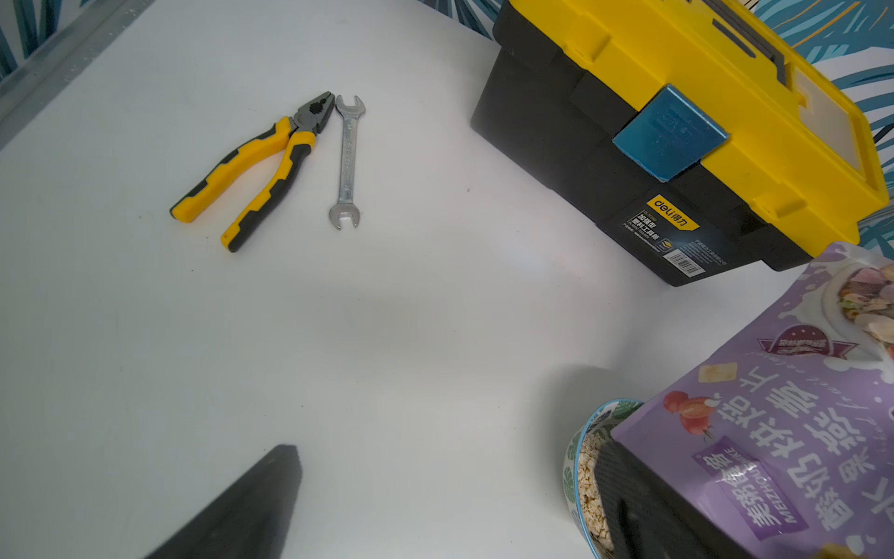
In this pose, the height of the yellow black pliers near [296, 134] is 2 cm.
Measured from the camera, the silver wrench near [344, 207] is 28 cm away.
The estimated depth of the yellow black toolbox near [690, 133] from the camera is 26 cm.
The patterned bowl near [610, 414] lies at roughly 27 cm from the camera.
